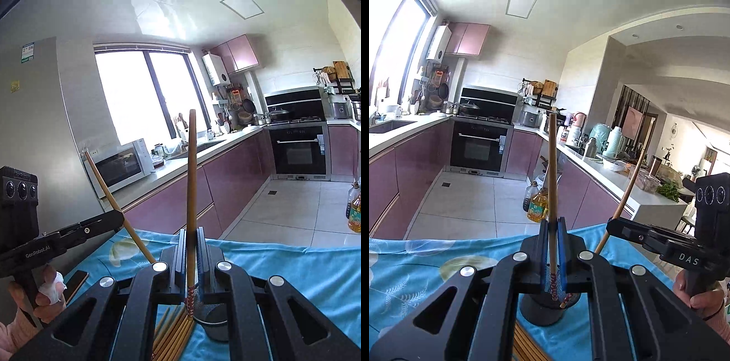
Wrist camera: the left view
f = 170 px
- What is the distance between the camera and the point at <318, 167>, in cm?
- 169.7 centimeters
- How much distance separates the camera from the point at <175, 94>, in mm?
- 2050 millimeters
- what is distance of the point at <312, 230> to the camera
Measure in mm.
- 1127 millimeters
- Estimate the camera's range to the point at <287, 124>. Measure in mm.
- 1820 millimeters
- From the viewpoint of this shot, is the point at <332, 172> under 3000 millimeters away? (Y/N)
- Y
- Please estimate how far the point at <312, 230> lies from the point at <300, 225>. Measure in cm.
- 13.8 centimeters
